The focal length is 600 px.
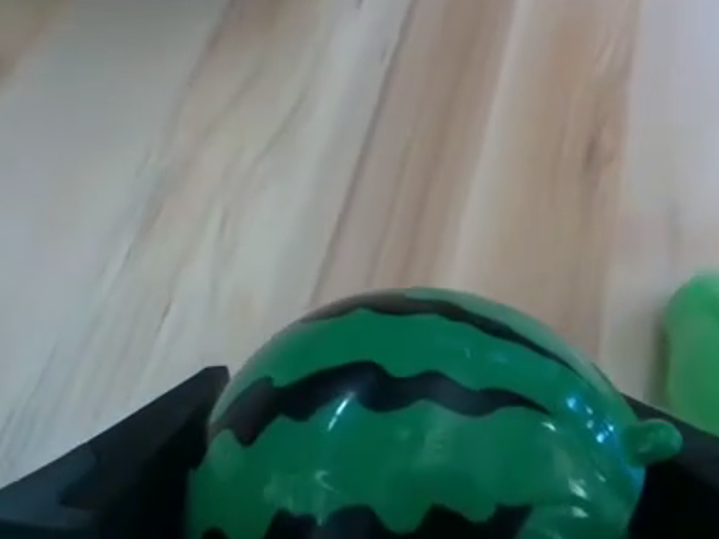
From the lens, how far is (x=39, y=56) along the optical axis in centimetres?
16.5

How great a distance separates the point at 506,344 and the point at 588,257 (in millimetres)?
113

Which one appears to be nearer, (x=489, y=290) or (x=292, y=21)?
(x=489, y=290)

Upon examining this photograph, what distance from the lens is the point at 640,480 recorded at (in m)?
0.07

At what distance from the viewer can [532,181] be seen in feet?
0.60

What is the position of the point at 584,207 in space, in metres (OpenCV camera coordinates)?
(0.066, -0.018, 0.183)

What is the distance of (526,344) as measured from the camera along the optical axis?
0.245 feet

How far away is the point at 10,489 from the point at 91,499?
0.01 metres

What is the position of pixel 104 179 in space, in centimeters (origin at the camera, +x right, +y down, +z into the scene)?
(-6.7, -2.4, 15.4)

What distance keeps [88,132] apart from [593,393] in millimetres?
142

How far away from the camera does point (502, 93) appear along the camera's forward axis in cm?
19.4

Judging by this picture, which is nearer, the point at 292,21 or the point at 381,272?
the point at 381,272

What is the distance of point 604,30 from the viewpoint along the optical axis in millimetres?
216

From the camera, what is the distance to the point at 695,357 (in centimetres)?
14.1

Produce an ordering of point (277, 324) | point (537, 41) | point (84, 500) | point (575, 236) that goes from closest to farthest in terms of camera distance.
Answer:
point (84, 500)
point (277, 324)
point (575, 236)
point (537, 41)

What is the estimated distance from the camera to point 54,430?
128mm

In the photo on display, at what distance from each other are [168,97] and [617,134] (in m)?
0.14
